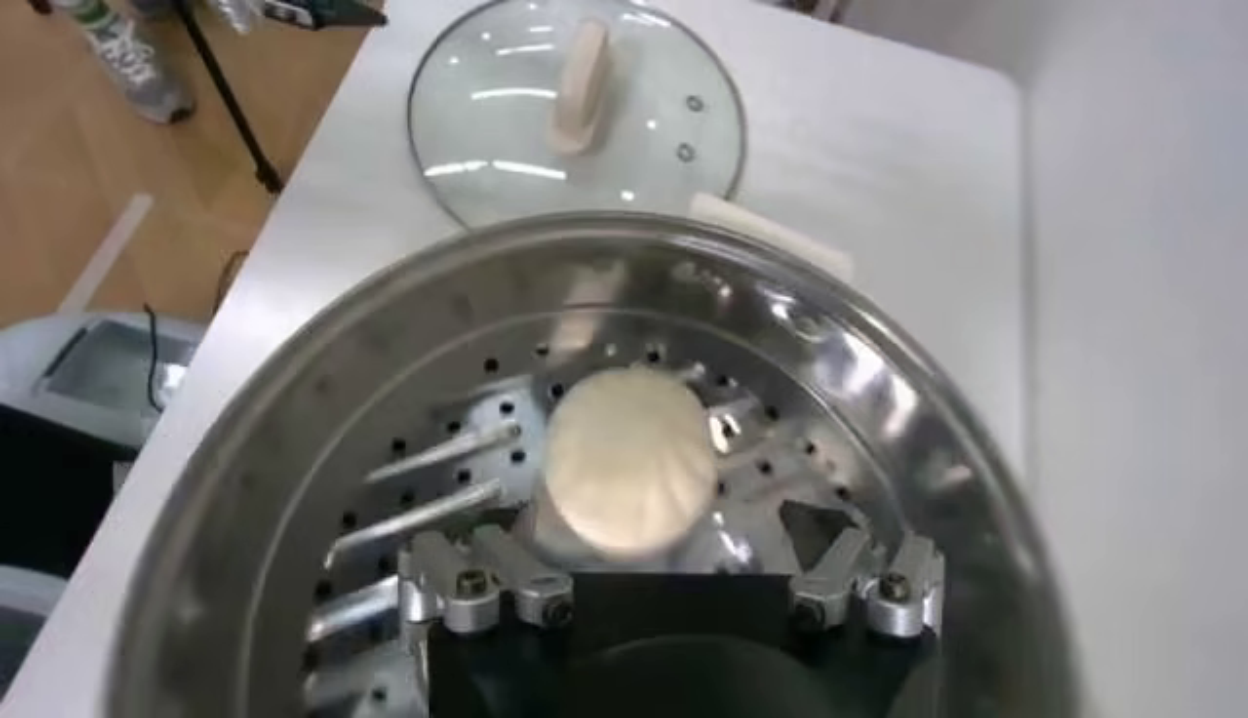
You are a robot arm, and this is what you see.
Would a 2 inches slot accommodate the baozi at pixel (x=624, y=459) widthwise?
No.

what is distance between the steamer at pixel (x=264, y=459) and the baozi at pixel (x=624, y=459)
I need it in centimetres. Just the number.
13.0

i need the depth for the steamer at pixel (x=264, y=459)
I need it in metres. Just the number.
0.228

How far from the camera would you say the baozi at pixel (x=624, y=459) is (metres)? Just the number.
0.249

